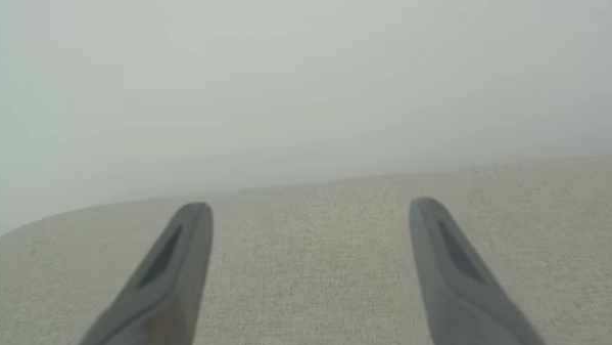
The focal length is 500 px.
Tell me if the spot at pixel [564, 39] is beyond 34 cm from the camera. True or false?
True.
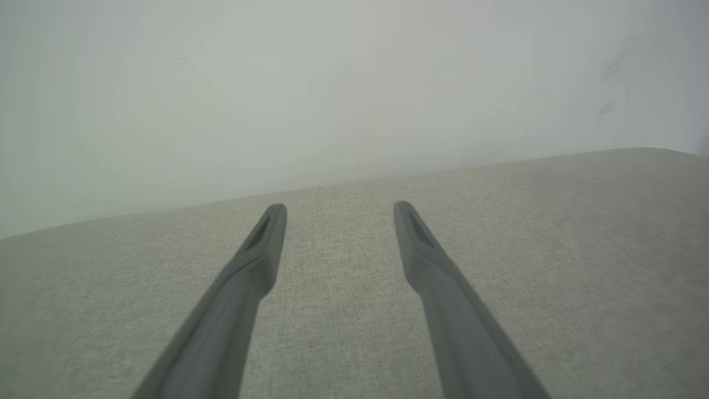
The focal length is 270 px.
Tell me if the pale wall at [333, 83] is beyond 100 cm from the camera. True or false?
False.
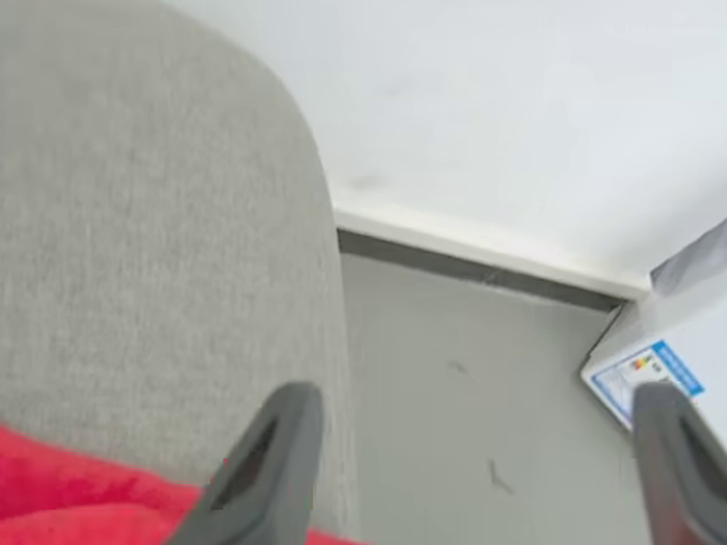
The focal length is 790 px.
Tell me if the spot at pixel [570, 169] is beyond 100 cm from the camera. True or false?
False.
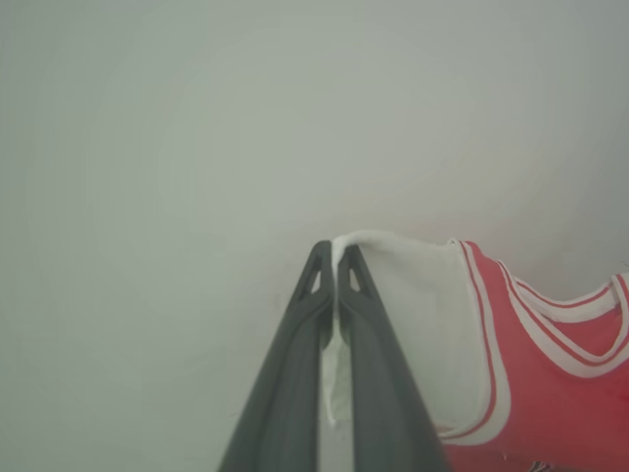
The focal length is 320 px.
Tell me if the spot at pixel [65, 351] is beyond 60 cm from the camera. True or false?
False.
